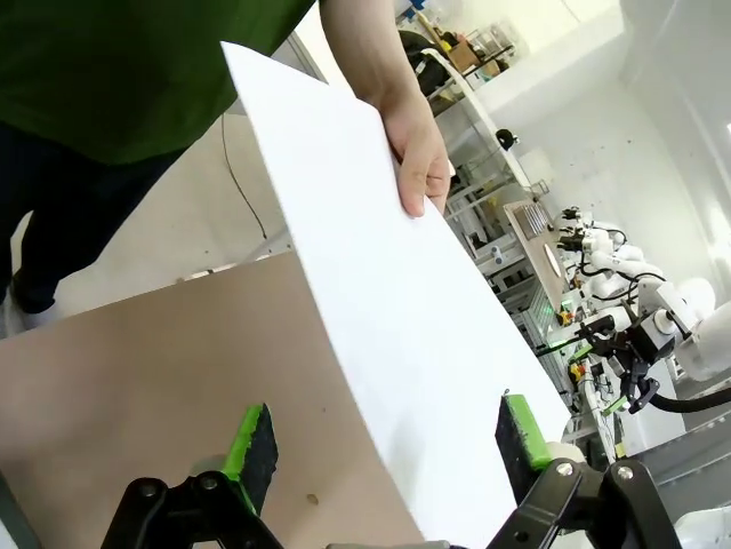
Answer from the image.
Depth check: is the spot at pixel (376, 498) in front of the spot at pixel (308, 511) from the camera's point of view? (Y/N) N
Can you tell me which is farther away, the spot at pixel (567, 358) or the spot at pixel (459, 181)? spot at pixel (459, 181)
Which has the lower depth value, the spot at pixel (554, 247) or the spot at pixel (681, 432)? spot at pixel (681, 432)
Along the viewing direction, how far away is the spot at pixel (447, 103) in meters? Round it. 3.7
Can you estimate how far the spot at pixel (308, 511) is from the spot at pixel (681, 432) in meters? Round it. 2.4
